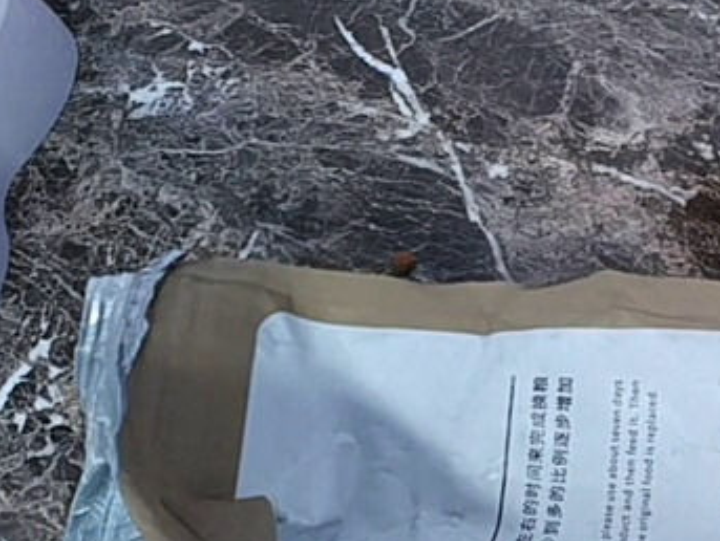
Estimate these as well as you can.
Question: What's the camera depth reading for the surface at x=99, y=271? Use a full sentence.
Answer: In camera coordinates, the surface at x=99, y=271 has a depth of 275 millimeters.

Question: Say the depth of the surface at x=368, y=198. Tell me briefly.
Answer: The depth of the surface at x=368, y=198 is 285 millimeters.

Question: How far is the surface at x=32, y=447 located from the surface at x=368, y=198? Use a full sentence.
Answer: The segment joining the surface at x=32, y=447 and the surface at x=368, y=198 has a length of 162 millimeters.

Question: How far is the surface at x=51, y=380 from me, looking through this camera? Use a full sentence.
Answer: From the lens, the surface at x=51, y=380 is about 255 millimeters away.

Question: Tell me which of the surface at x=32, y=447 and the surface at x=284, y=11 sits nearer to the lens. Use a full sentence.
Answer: Between the surface at x=32, y=447 and the surface at x=284, y=11, the one that comes first in depth is the surface at x=32, y=447.

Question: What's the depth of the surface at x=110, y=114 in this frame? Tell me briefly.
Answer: The depth of the surface at x=110, y=114 is 315 millimeters.

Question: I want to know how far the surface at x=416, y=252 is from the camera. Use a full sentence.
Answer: The image puts the surface at x=416, y=252 at a depth of 273 millimeters.

